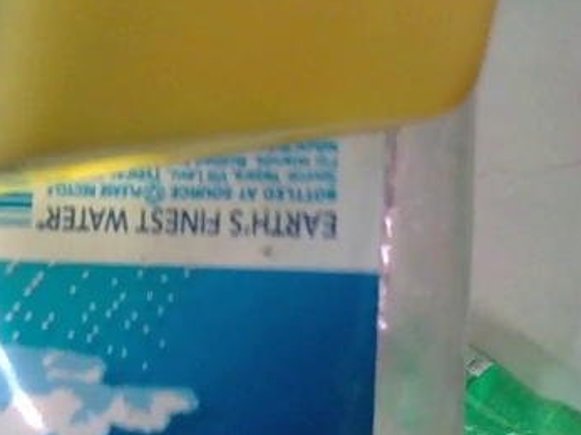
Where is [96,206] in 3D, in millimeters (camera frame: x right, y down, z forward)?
(-17, -1, 56)

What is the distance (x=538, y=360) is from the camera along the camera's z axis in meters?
0.400

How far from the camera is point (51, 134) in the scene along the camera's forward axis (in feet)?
0.113

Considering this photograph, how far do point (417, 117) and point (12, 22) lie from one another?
0.029m

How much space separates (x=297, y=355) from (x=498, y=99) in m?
0.431

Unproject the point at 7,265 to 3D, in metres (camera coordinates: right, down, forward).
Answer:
(-0.025, 0.004, 0.056)

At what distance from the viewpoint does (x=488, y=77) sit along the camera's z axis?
0.462m

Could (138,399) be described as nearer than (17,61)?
No

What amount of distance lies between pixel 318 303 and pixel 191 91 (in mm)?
25

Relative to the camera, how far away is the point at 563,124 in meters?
0.440

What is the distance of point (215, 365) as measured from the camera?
0.185ft

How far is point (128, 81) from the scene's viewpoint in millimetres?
36

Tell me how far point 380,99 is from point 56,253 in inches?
1.20

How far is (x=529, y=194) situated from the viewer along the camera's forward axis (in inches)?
16.98

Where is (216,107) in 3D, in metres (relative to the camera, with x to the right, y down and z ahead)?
(-0.004, -0.006, 0.039)

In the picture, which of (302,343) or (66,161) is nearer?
(66,161)

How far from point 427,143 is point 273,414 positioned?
1.06 inches

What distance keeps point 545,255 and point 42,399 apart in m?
0.403

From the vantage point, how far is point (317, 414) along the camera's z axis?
0.057 meters

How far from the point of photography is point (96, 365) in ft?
0.185

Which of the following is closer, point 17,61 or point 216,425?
point 17,61
